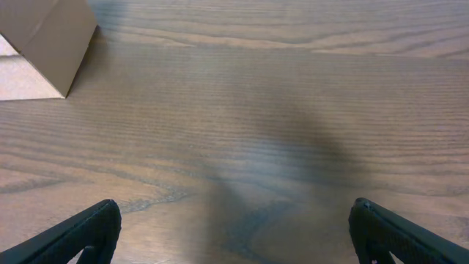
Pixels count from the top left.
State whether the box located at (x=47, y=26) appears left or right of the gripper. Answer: left
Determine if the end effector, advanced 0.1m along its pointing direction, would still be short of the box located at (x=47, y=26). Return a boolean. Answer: true
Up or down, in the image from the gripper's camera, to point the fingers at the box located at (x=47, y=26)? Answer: up
